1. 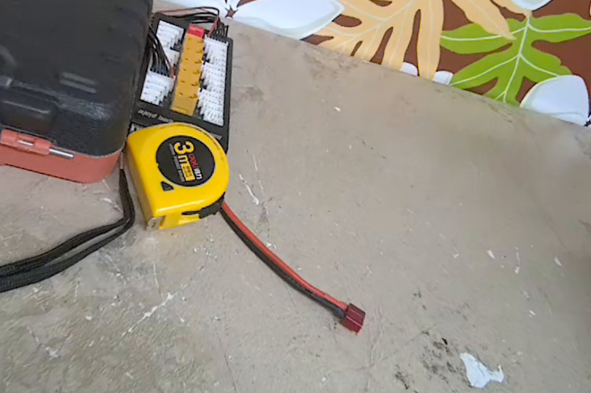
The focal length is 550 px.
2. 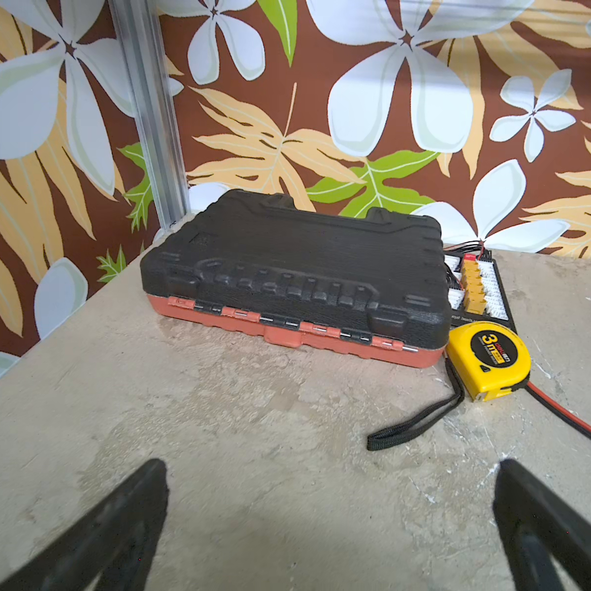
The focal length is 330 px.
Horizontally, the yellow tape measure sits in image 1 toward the left.
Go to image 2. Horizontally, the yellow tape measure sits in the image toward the right.
